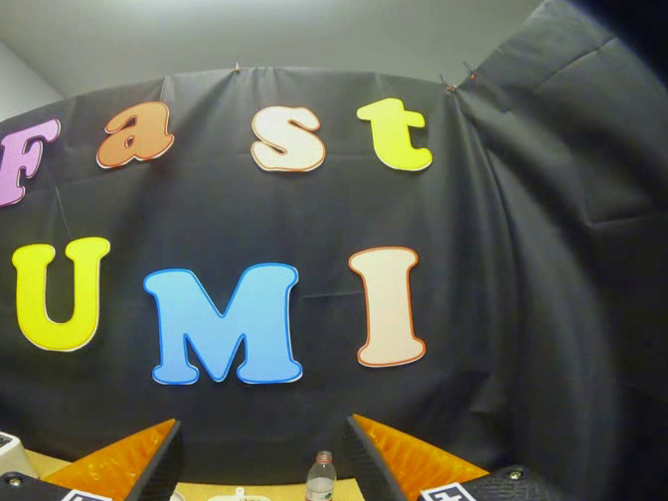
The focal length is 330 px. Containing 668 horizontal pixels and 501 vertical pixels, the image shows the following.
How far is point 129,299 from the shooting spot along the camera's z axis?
22.72 inches

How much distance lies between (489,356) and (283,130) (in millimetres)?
773

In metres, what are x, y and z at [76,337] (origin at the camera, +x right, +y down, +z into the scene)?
(-0.582, 0.214, 0.527)

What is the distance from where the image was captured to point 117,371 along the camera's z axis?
546 millimetres

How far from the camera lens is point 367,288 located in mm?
680

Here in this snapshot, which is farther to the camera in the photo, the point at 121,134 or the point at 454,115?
the point at 454,115

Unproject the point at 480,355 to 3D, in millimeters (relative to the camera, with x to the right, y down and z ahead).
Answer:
(375, 267, 689)

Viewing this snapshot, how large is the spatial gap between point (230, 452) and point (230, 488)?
0.443ft

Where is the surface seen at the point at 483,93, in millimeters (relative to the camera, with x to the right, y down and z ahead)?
(473, -529, 762)

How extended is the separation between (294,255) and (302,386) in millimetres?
321

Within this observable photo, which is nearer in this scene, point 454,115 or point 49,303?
point 49,303

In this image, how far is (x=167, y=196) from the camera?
0.621 meters

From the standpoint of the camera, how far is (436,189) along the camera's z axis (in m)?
0.759

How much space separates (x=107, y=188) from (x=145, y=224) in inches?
5.99

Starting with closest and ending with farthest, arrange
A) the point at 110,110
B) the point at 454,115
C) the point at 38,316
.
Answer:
the point at 38,316 < the point at 110,110 < the point at 454,115

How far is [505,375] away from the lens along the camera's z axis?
0.639 metres

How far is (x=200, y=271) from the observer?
0.615 metres

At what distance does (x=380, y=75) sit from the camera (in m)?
0.816

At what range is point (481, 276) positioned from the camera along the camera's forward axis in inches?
28.43

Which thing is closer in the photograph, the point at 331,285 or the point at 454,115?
the point at 331,285

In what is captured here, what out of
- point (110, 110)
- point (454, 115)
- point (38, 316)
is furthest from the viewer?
point (454, 115)

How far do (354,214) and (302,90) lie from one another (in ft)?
1.318

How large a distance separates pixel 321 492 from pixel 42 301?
31.96 inches
